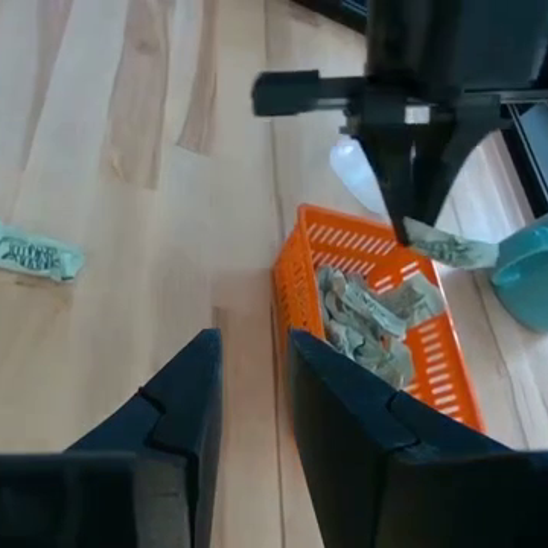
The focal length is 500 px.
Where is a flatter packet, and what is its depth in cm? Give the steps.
Position in the image: (12, 250)
Edges: (23, 273), (34, 235)
Span in pixels = sqrt((34 - 23)^2 + (273 - 235)^2) = 40 px
Real span: about 2.3 cm
Depth = focal length * real span / span in pixels = 500 * 2.3 / 40 = 28.8 cm
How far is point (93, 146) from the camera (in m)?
0.342
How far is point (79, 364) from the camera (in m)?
0.267
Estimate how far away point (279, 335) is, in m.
0.333
